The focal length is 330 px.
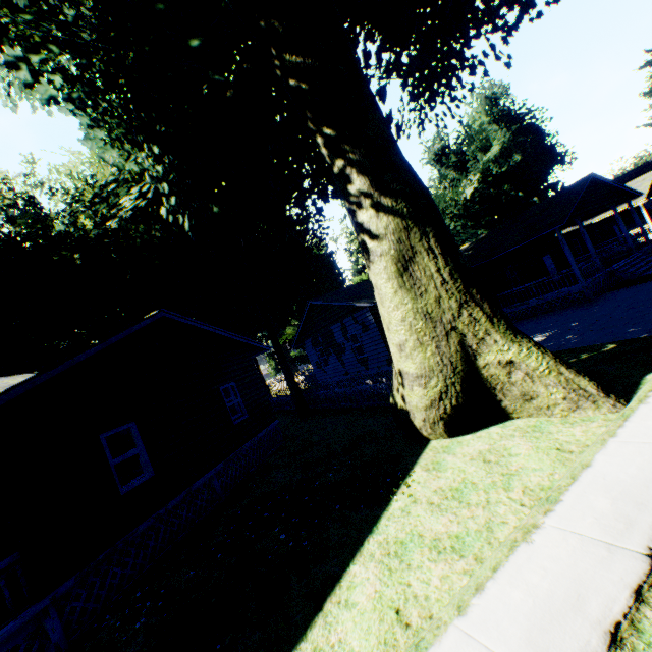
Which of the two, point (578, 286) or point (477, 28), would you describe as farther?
point (578, 286)

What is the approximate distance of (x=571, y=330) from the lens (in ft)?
44.2

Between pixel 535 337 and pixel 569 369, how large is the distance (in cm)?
909

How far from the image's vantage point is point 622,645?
8.82ft

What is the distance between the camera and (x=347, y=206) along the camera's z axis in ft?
32.6

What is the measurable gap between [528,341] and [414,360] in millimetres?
2640

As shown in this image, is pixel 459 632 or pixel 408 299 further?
pixel 408 299

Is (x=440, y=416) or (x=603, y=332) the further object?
(x=603, y=332)

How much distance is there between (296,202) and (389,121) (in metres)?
8.83

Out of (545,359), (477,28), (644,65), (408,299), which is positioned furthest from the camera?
(644,65)

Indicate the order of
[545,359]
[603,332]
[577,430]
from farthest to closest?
[603,332] > [545,359] > [577,430]

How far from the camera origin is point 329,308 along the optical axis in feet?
68.6

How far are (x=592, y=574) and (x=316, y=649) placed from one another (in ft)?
10.6

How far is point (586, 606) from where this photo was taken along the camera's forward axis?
3092 millimetres

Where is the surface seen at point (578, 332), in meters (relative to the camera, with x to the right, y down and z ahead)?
(9.85, 0.26, 12.73)

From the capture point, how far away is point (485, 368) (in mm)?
7898

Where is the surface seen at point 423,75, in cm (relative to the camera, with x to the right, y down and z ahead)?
(545, -1401, 1827)

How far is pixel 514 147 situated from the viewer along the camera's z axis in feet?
136

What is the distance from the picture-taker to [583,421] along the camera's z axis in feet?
21.1

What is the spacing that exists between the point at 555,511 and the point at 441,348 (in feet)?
14.3

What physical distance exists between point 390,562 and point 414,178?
8.68 meters

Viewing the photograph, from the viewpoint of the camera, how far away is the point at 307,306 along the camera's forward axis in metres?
22.3

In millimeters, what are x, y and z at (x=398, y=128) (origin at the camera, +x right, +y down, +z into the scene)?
(4835, -13086, 21641)
